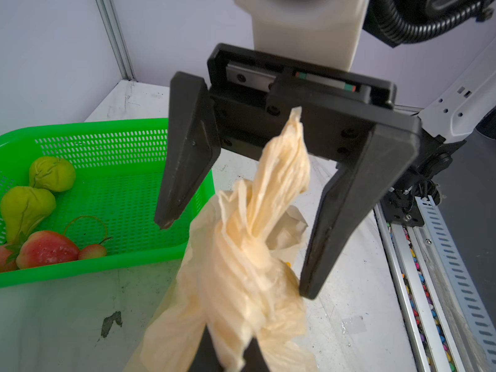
1. Please say which way the dark stain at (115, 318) must be moved horizontally for it to be centred in this photo. Answer in JSON.
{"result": "right"}
2. Horizontal direction for moving the green basket at (115, 152) to the bag at (232, 291)? (left/right)
Answer in JSON.
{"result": "right"}
3. Does moving the green basket at (115, 152) to where the bag at (232, 291) is mean moving it farther from the camera or closer to the camera? Answer in JSON.
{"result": "closer"}
4. If the gripper heads right from where it is now, is it moving away from the red fruit at (48, 248)? Answer in JSON.
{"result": true}
